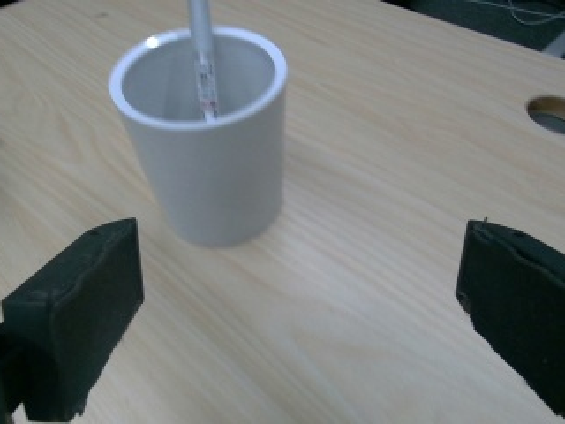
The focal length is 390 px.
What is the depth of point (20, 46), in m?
0.395
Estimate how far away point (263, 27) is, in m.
0.402
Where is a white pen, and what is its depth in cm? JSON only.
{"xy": [200, 23], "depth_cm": 19.4}
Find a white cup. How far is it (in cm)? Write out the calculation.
Pixel: (210, 163)
Opposite edges: (129, 136), (281, 136)
Apparent size = 281 - 129 = 152 px
Real size ≈ 7.3 cm
Depth = focal length · real size / apparent size = 390 · 7.3 / 152 = 18.7 cm
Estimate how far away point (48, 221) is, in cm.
25.4
